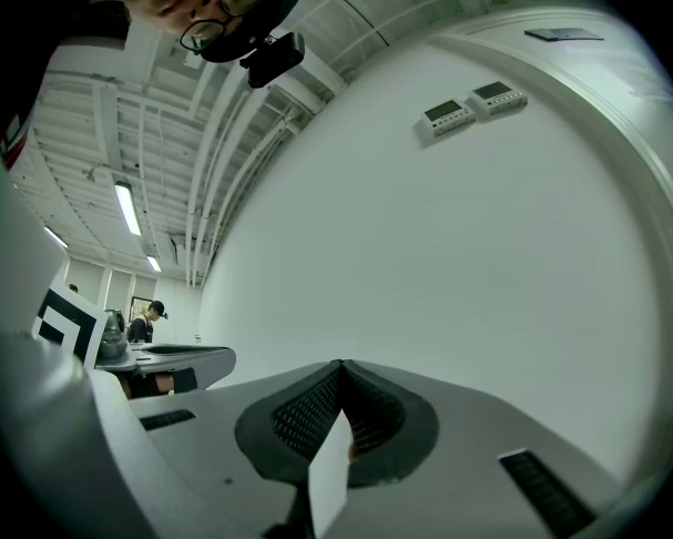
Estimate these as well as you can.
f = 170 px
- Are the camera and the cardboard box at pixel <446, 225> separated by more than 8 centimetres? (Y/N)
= not in view
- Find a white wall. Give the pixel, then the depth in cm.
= <449, 258>, 18.8 centimetres
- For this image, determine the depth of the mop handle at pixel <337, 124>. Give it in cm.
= not in the image
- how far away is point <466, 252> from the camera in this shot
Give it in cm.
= 17.5
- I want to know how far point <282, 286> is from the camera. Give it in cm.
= 46.7
